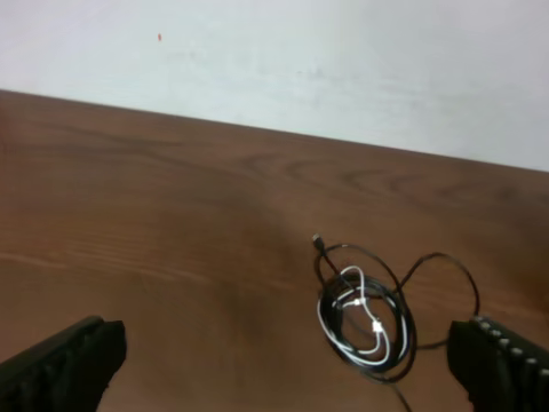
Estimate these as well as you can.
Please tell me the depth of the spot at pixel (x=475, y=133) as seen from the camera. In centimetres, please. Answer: 74
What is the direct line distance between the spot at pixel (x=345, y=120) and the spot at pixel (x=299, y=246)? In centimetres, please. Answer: 29
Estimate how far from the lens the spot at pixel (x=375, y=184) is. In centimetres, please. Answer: 72
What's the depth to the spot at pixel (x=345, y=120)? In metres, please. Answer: 0.74
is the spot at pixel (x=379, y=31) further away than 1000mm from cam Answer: No.
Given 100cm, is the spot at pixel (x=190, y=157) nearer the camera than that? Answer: Yes.
